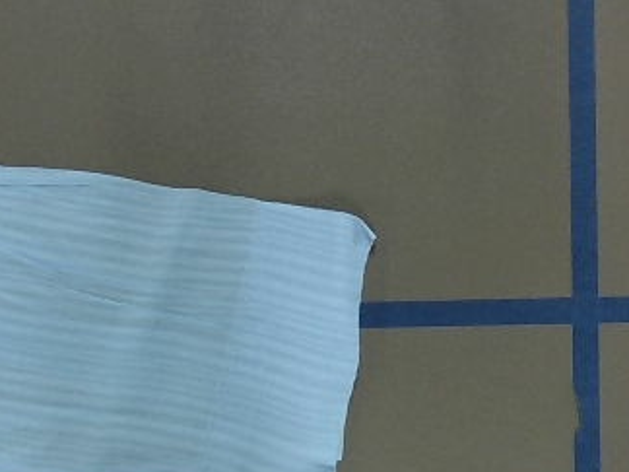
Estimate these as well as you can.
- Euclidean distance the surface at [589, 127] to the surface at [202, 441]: 18.9 centimeters
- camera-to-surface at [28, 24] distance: 35.3 centimeters
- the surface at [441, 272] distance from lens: 34.2 centimeters
